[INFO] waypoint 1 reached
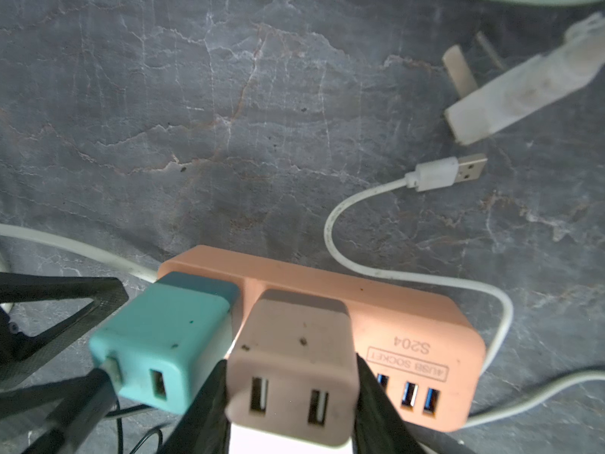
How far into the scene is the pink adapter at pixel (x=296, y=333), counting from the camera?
About 3.4 inches

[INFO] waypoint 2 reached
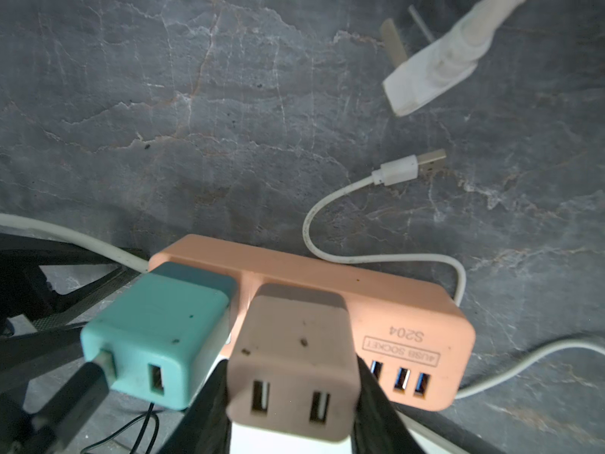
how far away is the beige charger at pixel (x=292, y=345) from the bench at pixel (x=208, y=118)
About 5.0 inches

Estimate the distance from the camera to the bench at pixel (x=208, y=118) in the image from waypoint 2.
About 5.8 inches

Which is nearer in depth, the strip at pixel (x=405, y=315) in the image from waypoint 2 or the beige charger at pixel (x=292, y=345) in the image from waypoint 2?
The beige charger

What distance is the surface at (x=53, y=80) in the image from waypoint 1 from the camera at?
About 6.4 inches

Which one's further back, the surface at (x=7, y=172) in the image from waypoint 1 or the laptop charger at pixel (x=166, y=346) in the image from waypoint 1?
The surface at (x=7, y=172) in the image from waypoint 1

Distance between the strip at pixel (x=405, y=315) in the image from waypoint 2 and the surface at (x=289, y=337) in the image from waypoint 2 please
About 2.2 inches

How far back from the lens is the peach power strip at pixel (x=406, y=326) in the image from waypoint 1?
About 4.2 inches

